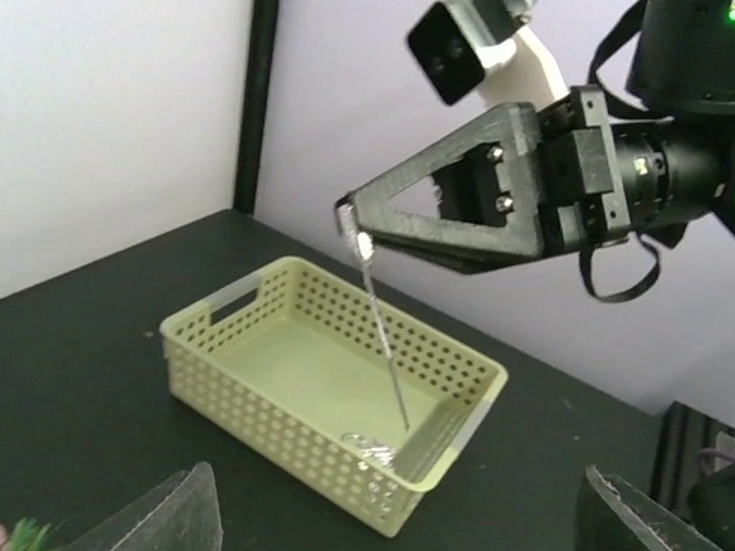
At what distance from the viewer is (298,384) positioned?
64.4 cm

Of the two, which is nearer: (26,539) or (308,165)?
(26,539)

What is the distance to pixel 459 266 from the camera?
0.270 metres

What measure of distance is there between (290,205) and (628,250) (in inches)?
20.51

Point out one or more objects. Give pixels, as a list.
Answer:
- pale green basket [274, 399]

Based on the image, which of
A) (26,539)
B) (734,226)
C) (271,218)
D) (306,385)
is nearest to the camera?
(26,539)

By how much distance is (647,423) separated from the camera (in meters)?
0.712

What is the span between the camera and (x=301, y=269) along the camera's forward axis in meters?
0.708

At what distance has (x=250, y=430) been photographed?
54.4 centimetres

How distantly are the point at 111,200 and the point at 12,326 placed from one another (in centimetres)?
20.9

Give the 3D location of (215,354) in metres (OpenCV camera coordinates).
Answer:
(-0.164, 0.086, 0.640)

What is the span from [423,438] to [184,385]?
24.9cm

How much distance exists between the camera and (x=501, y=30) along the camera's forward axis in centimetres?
26.1

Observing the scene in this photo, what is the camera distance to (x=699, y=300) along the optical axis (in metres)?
0.701

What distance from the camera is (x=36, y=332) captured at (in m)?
0.635

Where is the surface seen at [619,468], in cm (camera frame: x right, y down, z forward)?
(28.4, 21.7, 63.6)

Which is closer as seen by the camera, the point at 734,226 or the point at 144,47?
the point at 734,226

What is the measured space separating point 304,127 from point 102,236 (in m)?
0.326
